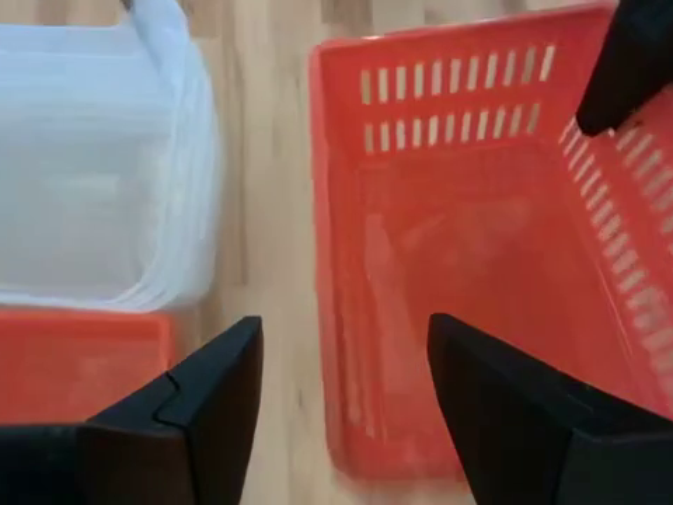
depth at the point at (481, 359) (inches)	3.2
the point at (126, 368) depth value (inches)	11.3
nearest pick (the point at (261, 300), the point at (484, 345))	point at (484, 345)
the point at (372, 23) camera range (inches)	15.3
the point at (91, 38) z-depth (inches)	9.5
